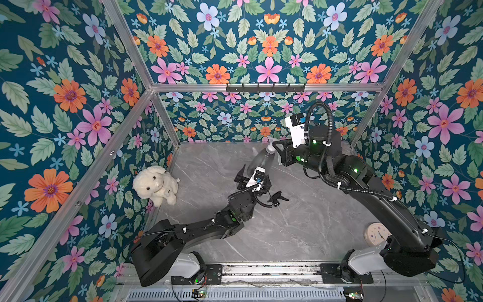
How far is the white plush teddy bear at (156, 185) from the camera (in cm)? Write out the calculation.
Endpoints: (137, 172), (176, 198)
Actual size: about 22.4 cm
Size in the image = sqrt((176 - 137)^2 + (198 - 172)^2) = 47 px
Focal length: about 180 px
Distance from the camera = focal length * actual size / size in the image = 180 * 22.4 / 47 = 85.8 cm
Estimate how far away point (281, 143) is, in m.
0.571
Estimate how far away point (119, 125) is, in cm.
76.3
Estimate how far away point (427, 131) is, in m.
0.733
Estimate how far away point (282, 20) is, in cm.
73.5
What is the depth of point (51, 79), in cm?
51.7
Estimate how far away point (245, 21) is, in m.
0.736
